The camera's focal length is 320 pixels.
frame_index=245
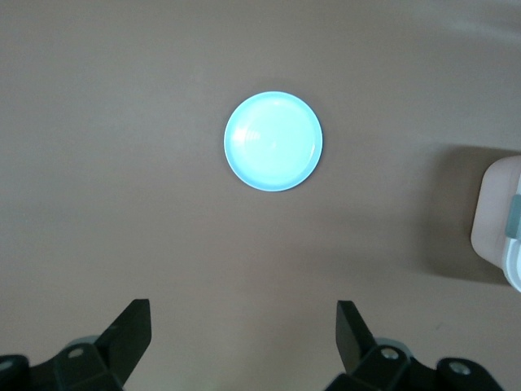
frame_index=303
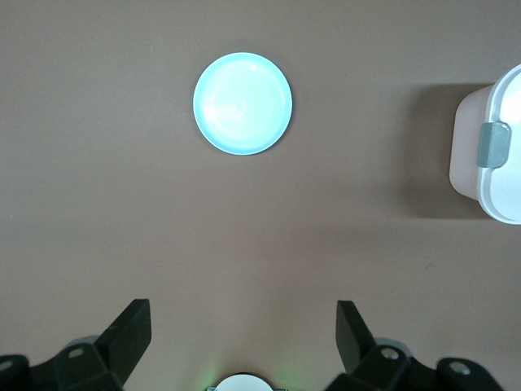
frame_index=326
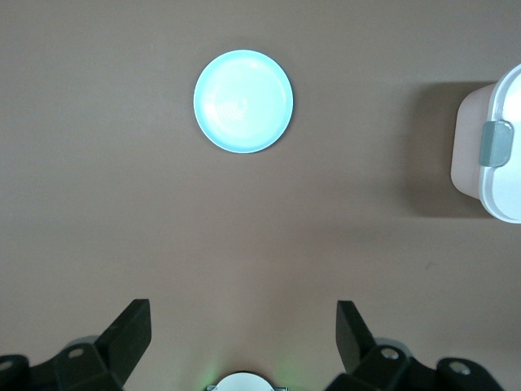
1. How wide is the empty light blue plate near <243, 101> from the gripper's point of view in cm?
18.7
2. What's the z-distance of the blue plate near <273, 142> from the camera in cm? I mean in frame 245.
60.6
